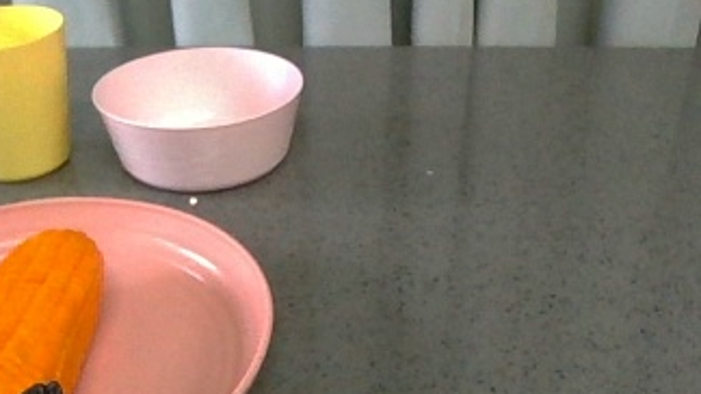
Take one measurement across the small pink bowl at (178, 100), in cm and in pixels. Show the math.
Physical span ≈ 10.3 cm
Edge pixels: (104, 120), (293, 120)
Apparent span = 293 − 104 = 189 px
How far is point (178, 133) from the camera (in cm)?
45.3
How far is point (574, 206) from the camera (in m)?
0.47
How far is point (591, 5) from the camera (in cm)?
71.4
